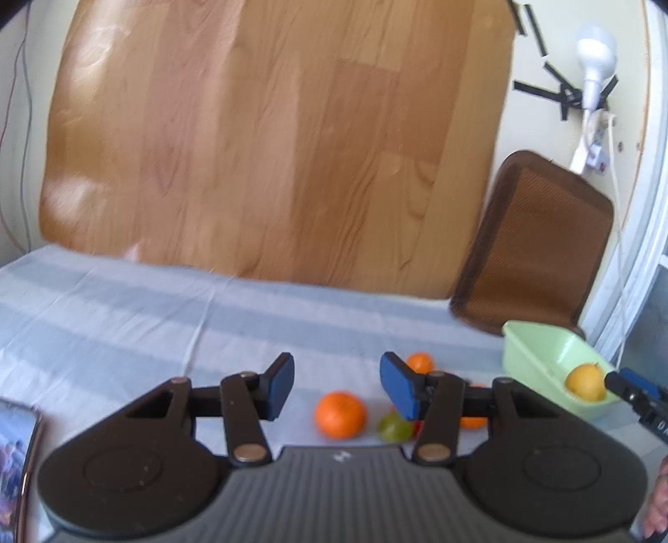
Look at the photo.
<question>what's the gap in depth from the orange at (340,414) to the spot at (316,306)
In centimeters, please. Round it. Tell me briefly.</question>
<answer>The gap is 20 centimeters.</answer>
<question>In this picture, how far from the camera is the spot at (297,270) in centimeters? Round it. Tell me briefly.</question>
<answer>47 centimeters or so.</answer>
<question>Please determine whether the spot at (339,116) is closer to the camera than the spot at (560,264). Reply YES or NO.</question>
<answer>YES</answer>
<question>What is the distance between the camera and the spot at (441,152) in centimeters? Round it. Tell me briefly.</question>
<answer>Maybe 41 centimeters.</answer>
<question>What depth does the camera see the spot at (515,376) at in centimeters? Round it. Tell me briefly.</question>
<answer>33 centimeters or so.</answer>
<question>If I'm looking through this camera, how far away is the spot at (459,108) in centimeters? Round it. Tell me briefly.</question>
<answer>Somewhere near 38 centimeters.</answer>
